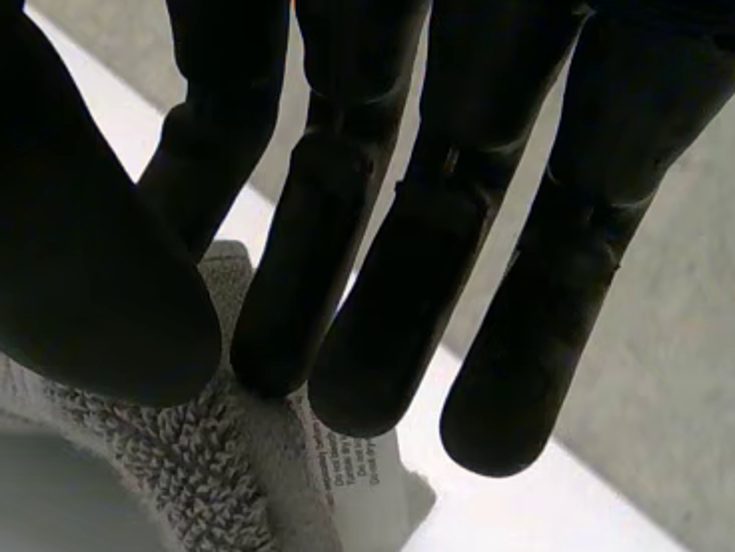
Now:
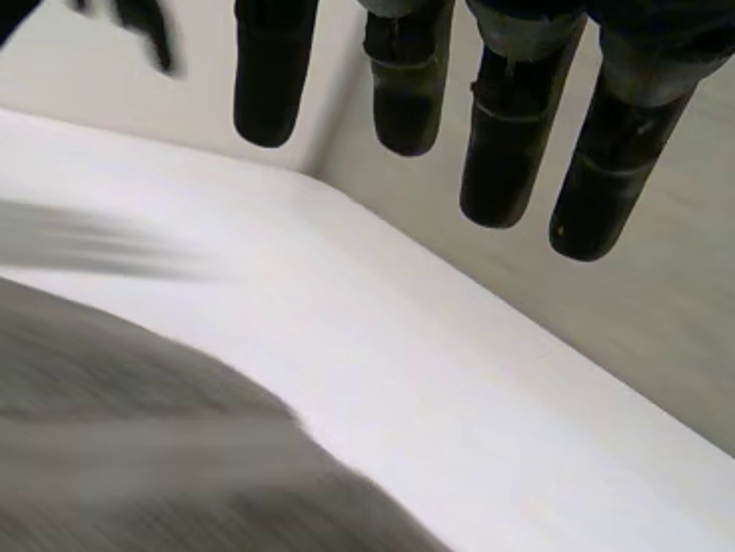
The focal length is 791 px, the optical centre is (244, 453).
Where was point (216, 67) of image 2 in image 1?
out of view
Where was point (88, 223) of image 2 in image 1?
out of view
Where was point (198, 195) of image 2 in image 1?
out of view
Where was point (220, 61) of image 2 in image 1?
out of view
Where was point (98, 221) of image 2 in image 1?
out of view
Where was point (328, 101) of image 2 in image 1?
out of view
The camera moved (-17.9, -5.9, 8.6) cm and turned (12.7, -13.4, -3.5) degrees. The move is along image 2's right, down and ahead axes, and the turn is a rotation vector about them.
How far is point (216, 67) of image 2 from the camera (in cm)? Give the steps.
In image 1: out of view, so can't triangulate
Depth by eye ≈ 78.1 cm
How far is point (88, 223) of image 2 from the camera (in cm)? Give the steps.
In image 1: out of view, so can't triangulate
Depth by eye ≈ 54.0 cm
